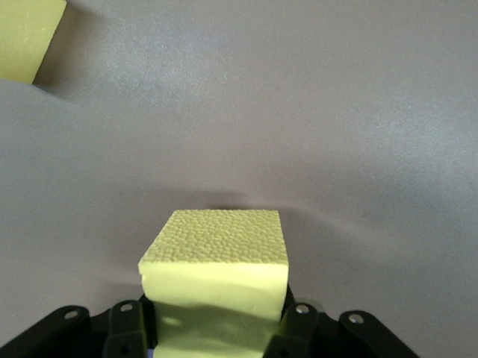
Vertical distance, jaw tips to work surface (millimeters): 54
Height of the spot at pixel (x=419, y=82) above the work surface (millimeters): 0
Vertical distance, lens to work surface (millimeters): 201
